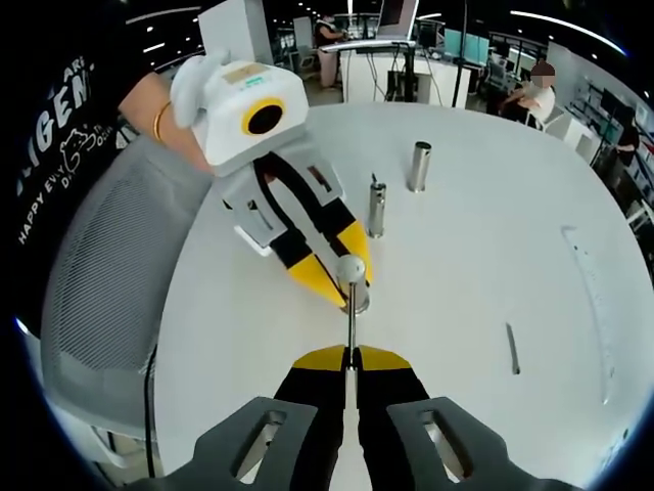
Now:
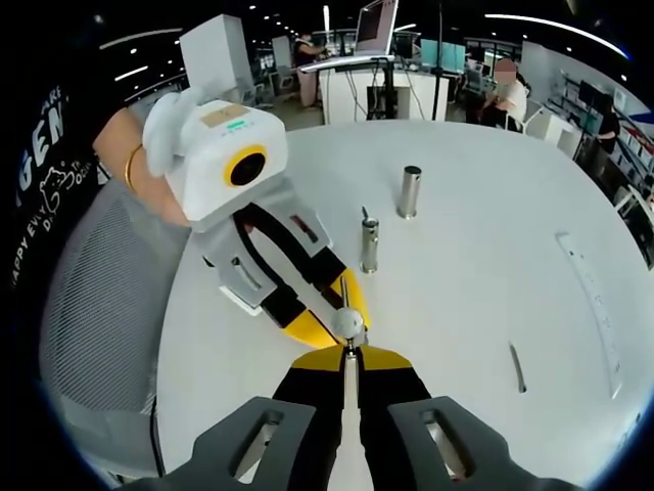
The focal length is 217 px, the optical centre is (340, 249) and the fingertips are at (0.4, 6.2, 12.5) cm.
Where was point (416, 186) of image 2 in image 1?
[426, 161]
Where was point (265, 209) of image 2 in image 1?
[283, 158]
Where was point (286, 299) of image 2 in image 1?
[295, 242]
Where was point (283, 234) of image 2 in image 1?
[299, 183]
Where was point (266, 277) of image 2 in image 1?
[278, 220]
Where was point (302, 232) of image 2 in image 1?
[318, 183]
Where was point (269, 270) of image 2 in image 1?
[282, 214]
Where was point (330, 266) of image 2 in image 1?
[340, 216]
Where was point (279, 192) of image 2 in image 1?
[298, 144]
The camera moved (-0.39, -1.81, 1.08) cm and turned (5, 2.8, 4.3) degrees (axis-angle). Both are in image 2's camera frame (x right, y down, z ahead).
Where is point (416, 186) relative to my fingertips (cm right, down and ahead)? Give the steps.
Match in image 1: (426, 161)
Lens distortion: too large to triangulate
Depth by eye ≈ 22.1 cm
Right of the camera ≈ 8.3 cm
Down from the camera ≈ -6.9 cm
From the fingertips = (right, down, depth) - fingertips = (8.3, -6.9, 22.1) - (0.4, 6.2, 12.5) = (7.9, -13.1, 9.6) cm
Would the fingertips close on that exact spot? no
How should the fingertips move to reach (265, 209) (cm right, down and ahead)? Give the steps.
Match in image 1: (283, 158)
Lens distortion: too large to triangulate
Depth by eye ≈ 14.4 cm
Right of the camera ≈ -5.3 cm
Down from the camera ≈ -2.8 cm
From the fingertips = (right, down, depth) - fingertips = (-5.3, -2.8, 14.4) - (0.4, 6.2, 12.5) = (-5.7, -9.0, 1.9) cm
Would the fingertips close on that exact spot? no
